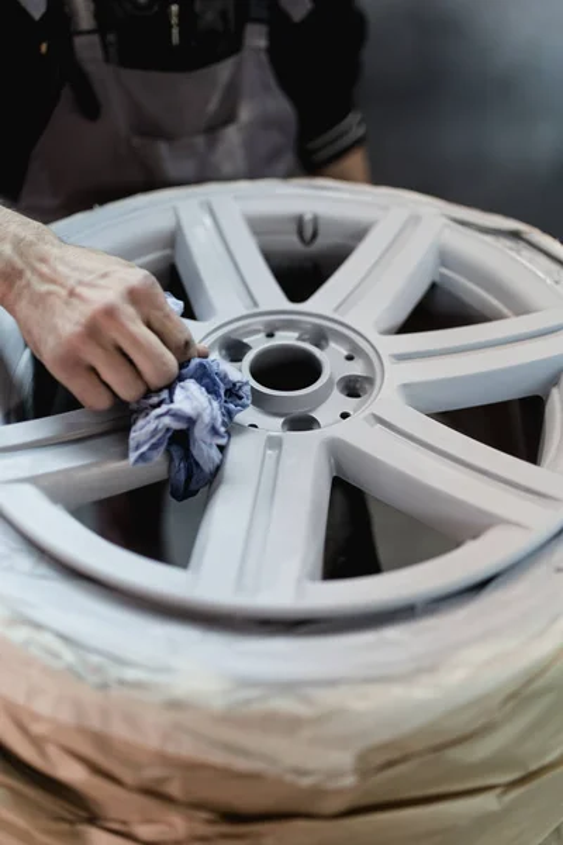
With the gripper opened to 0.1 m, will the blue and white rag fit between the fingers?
yep
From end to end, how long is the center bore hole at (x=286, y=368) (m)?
0.07 m
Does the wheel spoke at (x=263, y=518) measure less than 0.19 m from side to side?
yep
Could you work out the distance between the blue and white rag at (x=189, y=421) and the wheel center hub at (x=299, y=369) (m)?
0.22 m
